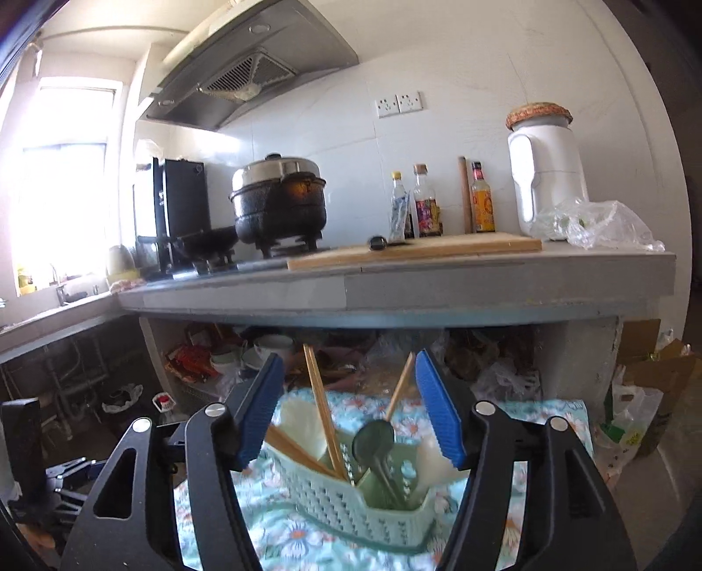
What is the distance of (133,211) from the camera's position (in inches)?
47.22

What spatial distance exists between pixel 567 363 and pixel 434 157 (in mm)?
756

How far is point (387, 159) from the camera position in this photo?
889mm

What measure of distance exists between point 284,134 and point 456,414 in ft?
4.08

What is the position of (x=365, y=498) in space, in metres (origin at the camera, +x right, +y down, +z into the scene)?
(0.016, 0.188, 0.191)

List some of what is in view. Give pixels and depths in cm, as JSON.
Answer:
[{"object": "basket", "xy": [334, 496], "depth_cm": 19.8}]

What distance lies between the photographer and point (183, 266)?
0.97 metres

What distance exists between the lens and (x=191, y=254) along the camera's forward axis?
2.872 ft

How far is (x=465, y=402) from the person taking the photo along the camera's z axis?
79mm

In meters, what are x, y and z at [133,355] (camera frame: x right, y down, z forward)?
(-1.213, 0.370, 1.135)

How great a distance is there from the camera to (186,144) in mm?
1282

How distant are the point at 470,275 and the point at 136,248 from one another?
1660 millimetres

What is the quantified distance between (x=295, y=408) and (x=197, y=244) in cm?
80.8

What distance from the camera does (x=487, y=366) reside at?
661 millimetres

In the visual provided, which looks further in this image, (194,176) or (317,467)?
(194,176)

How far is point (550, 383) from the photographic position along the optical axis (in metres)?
0.40

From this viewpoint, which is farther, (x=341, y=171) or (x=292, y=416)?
(x=341, y=171)

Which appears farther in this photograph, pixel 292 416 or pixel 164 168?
pixel 164 168
